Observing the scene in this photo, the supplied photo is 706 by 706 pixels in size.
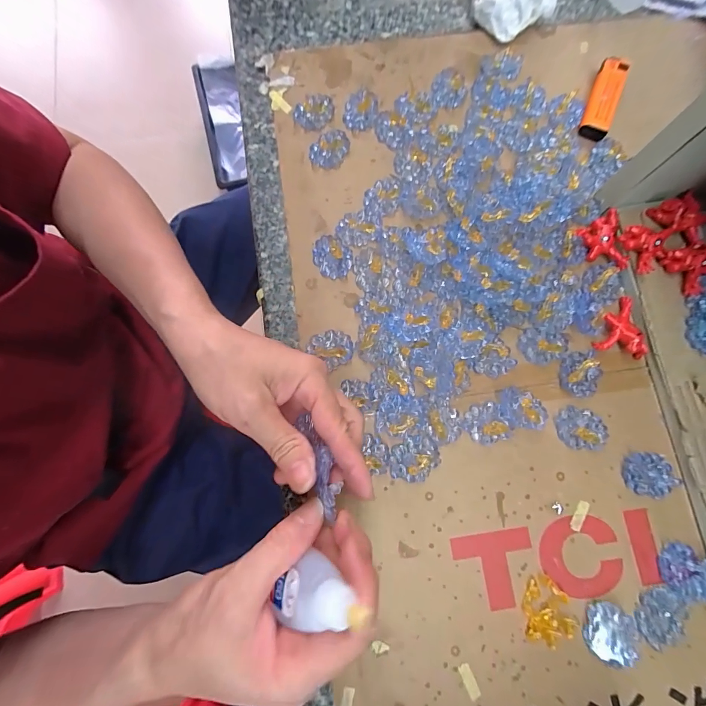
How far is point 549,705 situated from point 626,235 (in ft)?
1.116

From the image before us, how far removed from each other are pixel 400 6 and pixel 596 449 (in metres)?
0.454

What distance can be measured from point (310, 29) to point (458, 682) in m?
0.566

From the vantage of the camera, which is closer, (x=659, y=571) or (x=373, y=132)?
(x=659, y=571)

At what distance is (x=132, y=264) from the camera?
23.0 cm

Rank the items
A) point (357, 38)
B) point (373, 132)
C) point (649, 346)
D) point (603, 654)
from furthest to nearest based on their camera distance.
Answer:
point (357, 38)
point (373, 132)
point (649, 346)
point (603, 654)

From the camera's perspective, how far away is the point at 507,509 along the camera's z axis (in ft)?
0.845

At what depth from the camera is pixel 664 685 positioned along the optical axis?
23.6cm

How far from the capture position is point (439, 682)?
0.236 metres

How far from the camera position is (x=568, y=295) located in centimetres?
27.4

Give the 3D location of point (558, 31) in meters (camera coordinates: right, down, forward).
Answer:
(0.199, -0.310, 0.338)

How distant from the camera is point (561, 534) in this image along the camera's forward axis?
256 mm

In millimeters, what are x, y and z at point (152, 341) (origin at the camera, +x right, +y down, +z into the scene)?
(-206, -11, 359)

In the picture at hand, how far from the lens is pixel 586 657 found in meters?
0.239

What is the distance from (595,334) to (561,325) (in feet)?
0.104

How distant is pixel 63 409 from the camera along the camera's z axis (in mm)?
249

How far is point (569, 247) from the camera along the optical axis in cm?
29.2

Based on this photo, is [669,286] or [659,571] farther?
[669,286]

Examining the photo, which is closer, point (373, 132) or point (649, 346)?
point (649, 346)

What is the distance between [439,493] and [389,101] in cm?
33.9

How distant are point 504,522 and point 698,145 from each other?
0.286 metres

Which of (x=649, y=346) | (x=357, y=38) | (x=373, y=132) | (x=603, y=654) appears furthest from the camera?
(x=357, y=38)

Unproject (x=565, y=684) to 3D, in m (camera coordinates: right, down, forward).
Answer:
(0.143, 0.224, 0.236)
